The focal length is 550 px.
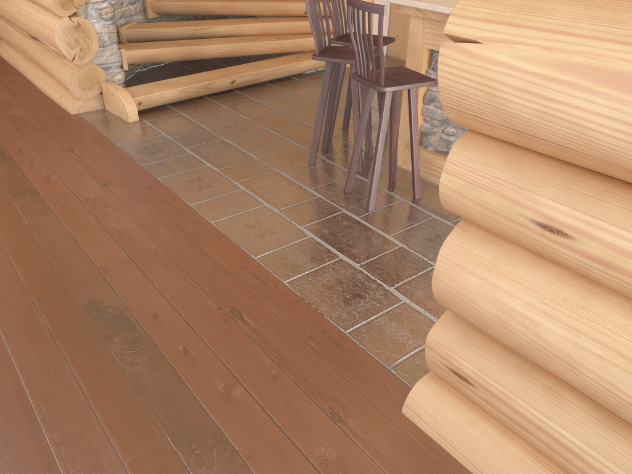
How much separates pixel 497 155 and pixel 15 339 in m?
2.32

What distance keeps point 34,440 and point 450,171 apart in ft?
6.15

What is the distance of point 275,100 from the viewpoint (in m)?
5.77

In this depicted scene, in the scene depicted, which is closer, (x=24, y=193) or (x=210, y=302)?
(x=210, y=302)

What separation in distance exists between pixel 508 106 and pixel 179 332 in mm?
1870

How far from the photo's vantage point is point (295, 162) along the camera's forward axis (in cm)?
443

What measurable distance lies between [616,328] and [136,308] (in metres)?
2.20

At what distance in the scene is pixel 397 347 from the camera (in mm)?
2613

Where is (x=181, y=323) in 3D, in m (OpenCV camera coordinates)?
(-0.67, 0.43, 2.73)

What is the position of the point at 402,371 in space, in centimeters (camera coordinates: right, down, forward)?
(39, 61, 248)

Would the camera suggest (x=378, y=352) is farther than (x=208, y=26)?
No

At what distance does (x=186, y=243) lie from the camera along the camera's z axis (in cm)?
337

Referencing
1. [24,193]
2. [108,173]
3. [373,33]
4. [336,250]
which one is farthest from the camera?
[373,33]

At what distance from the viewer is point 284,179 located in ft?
13.6

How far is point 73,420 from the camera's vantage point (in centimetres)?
222

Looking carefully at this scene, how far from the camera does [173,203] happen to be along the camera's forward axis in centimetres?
380

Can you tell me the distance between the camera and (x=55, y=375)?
7.96 feet

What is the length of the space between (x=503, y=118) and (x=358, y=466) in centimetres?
135

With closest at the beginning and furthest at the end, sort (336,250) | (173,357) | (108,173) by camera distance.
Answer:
1. (173,357)
2. (336,250)
3. (108,173)

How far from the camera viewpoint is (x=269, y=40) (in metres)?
6.31

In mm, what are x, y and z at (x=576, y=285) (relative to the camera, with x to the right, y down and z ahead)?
(768, 143, 1616)

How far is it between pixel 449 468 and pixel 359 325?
0.85 m

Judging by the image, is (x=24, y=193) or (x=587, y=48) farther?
(x=24, y=193)
